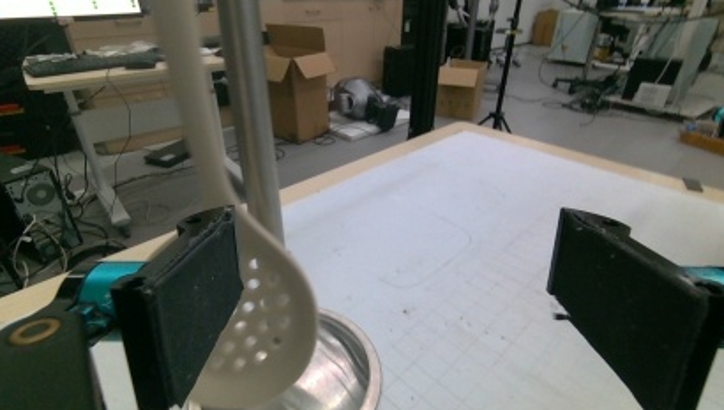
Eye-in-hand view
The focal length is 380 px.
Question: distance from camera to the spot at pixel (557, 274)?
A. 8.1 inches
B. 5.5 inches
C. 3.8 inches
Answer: C.

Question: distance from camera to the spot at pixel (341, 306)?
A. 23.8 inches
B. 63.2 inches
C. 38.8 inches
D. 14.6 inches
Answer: D.

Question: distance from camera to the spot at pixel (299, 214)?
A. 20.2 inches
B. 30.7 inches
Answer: A.

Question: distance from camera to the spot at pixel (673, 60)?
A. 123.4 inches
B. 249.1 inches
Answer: A.

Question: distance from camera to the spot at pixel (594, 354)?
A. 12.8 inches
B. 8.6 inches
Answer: A.

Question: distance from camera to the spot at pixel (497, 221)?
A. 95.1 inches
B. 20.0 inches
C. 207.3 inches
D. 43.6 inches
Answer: B.

